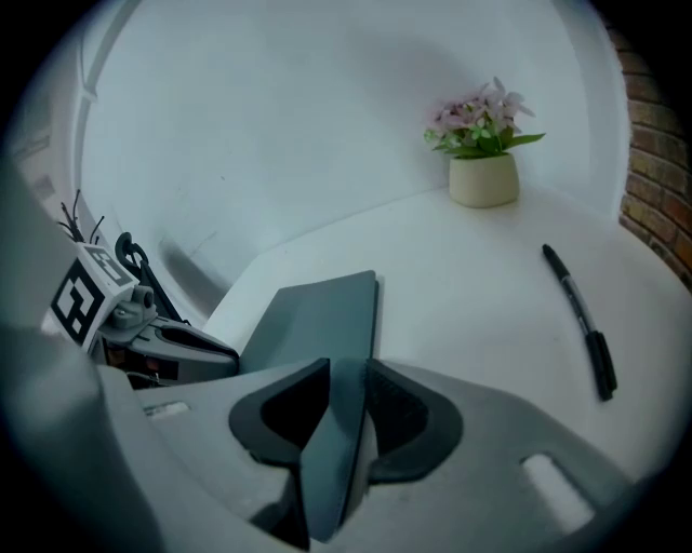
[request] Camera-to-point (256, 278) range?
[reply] 35.8 cm.
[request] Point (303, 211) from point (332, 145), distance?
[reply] 18.2 cm.
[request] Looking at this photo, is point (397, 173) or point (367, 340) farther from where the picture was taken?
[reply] Point (397, 173).
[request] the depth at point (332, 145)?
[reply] 31.0 cm.
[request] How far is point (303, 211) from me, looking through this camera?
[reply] 41.7 cm.
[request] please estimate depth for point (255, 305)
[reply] 26.1 cm.
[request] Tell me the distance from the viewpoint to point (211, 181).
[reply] 36.7 cm.
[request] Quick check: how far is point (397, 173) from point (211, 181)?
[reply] 52.8 cm.
